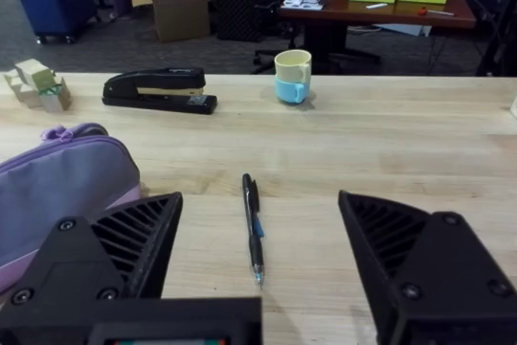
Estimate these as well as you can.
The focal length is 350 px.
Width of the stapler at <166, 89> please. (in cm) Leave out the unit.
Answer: 6.2
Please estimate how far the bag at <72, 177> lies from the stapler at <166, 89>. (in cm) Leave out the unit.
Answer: 24.5
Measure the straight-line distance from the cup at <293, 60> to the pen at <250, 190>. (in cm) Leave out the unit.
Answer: 24.7
